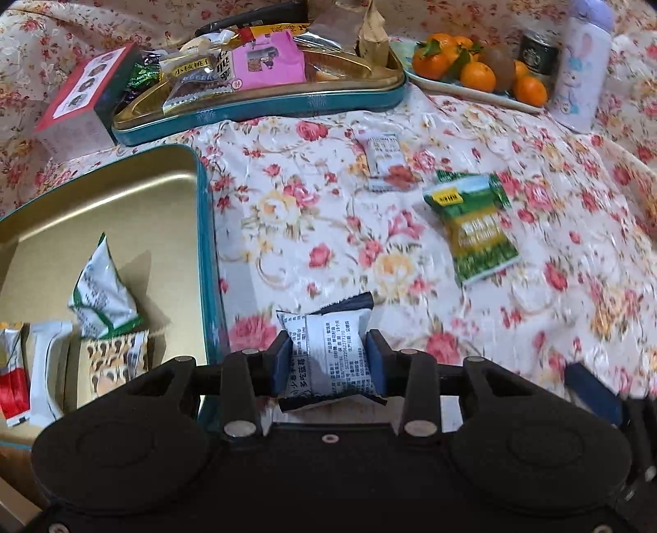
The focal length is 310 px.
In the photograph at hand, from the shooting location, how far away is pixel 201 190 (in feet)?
0.59

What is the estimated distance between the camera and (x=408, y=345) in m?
0.17

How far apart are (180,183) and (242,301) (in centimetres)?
11.8

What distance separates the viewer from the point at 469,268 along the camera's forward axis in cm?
17.8

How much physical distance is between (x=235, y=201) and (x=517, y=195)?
0.23 metres

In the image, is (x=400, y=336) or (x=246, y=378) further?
(x=400, y=336)

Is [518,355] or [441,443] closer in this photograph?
[441,443]

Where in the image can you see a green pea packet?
(478, 229)

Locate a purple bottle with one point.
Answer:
[578, 69]

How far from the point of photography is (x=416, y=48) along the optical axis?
32.1 cm

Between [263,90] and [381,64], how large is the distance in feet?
0.40

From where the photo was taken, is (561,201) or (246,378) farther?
(561,201)

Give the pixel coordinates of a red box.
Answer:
(78, 87)

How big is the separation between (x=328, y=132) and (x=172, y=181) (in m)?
0.14

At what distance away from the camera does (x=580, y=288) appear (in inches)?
7.04

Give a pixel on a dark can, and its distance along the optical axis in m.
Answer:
(539,52), 0.253 m

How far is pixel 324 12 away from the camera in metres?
0.27

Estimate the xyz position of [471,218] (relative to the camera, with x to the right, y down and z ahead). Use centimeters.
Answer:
(8.8, -3.1, 17.8)

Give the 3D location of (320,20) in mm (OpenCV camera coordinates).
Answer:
(-12, -275, 260)

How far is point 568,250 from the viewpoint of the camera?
0.638ft

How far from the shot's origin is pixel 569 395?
14.7cm

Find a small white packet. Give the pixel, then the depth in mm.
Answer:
[384, 162], 211 mm
